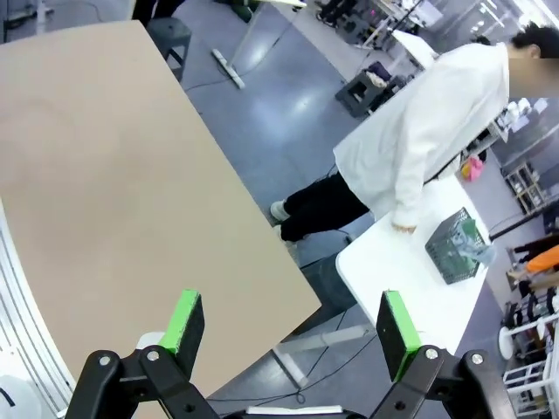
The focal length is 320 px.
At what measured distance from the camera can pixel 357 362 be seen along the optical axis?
183.2 centimetres

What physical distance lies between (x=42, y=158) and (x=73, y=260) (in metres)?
0.273

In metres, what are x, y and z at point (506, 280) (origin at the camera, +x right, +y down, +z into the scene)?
(3.126, 0.898, 3.535)

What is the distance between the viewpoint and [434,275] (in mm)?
1135

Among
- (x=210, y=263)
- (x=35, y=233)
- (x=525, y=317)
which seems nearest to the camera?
(x=35, y=233)

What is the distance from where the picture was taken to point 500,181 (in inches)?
215.26

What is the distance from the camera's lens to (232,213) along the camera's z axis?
2.639 feet

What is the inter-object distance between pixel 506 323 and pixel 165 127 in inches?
163.19

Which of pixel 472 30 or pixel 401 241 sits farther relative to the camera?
pixel 472 30

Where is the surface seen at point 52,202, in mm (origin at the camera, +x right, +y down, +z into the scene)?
(-504, -31, 573)

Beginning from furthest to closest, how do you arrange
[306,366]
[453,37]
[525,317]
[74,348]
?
[453,37]
[525,317]
[306,366]
[74,348]

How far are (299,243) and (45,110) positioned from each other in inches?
64.20

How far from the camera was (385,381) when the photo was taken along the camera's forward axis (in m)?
1.862

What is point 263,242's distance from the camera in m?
0.814

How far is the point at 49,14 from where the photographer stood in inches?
68.65

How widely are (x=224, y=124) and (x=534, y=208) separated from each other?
7.117 metres

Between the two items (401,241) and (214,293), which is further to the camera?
(401,241)

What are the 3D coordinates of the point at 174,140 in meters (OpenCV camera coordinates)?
(-0.288, -0.203, 0.810)

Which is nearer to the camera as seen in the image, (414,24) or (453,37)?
(414,24)

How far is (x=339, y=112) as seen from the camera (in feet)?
9.971

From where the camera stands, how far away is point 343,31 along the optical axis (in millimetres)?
4297

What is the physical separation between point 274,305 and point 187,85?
1.990 metres

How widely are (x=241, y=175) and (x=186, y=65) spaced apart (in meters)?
1.087
